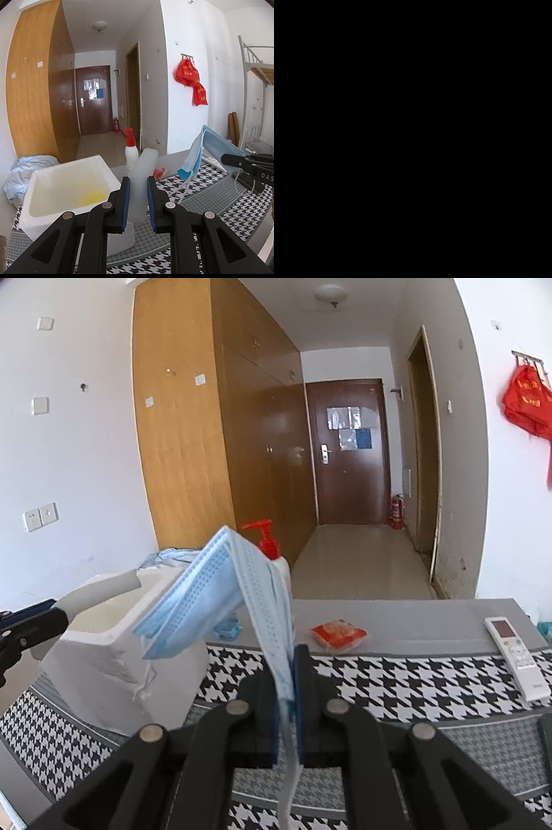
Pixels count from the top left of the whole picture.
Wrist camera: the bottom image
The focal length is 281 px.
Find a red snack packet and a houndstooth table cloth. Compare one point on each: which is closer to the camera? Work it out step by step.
Red snack packet: pixel (338, 635), depth ≈ 40.8 cm
Houndstooth table cloth: pixel (399, 681), depth ≈ 33.4 cm
Depths: 33.4 < 40.8
Answer: houndstooth table cloth
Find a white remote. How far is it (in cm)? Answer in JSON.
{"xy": [516, 658], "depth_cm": 28.9}
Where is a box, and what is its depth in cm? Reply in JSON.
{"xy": [112, 658], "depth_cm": 21.0}
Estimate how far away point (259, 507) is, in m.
1.782
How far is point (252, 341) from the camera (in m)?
1.453
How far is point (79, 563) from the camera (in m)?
1.091
